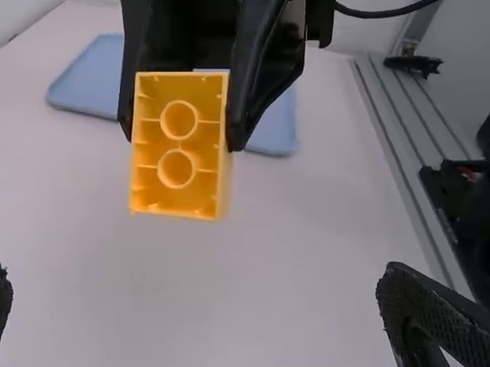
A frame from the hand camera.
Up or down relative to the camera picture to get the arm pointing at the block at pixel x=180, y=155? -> Up.
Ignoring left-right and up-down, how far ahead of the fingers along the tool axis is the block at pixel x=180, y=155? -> 4.0 centimetres.
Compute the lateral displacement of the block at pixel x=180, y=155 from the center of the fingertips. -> Left by 0.4 centimetres.
